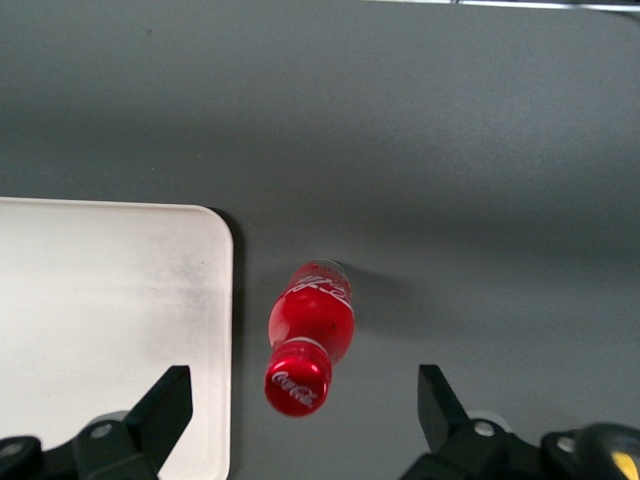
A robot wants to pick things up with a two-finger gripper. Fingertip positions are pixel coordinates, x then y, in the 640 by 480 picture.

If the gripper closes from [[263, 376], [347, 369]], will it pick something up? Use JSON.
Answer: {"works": true}

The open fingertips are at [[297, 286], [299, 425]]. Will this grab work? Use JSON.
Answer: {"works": true}

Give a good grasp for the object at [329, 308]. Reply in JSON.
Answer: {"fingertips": [[255, 334], [356, 351]]}

